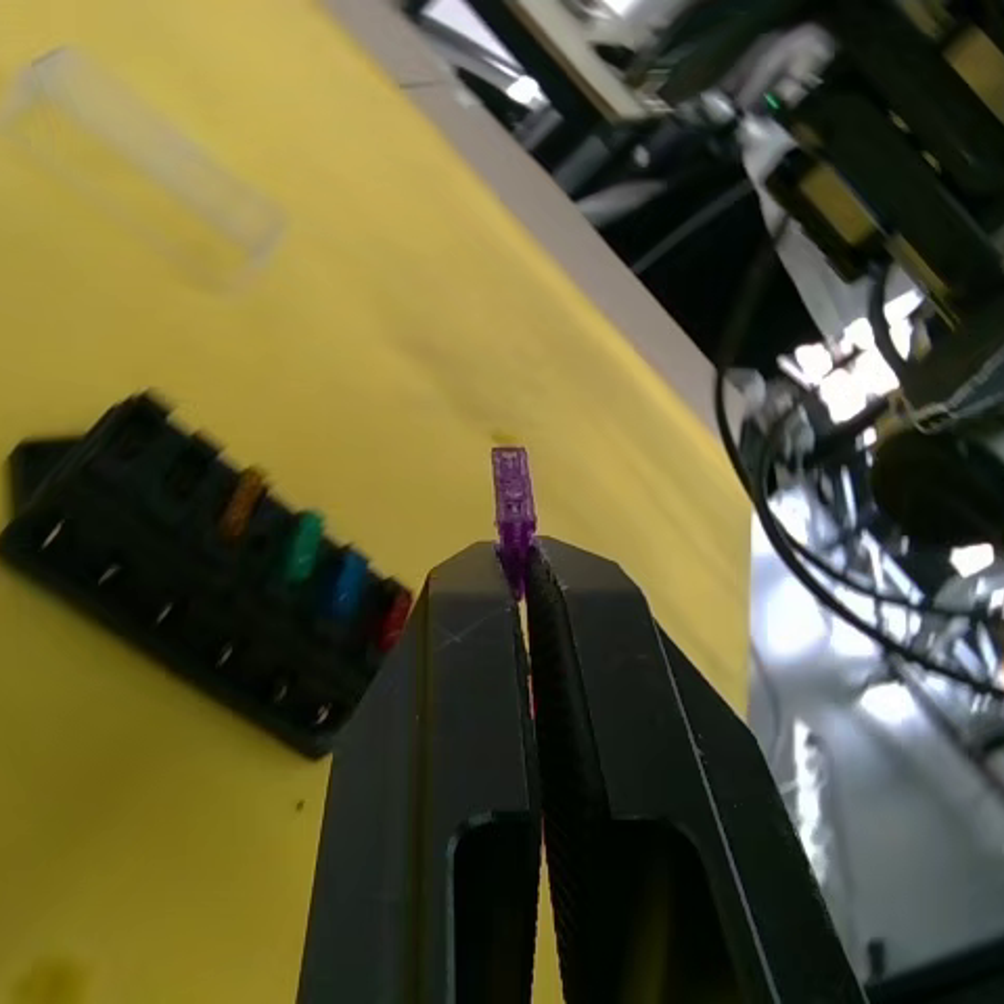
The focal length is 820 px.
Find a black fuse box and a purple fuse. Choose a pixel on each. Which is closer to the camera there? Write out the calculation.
Black fuse box: pixel (120, 528), depth: about 18.3 cm
Purple fuse: pixel (513, 496), depth: about 10.1 cm
Depths: 10.1 < 18.3
Answer: purple fuse
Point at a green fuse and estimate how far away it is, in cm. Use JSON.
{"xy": [300, 563], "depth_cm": 20.5}
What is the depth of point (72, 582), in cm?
18.4
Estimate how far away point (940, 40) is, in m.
0.169
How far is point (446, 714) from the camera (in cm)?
6.3
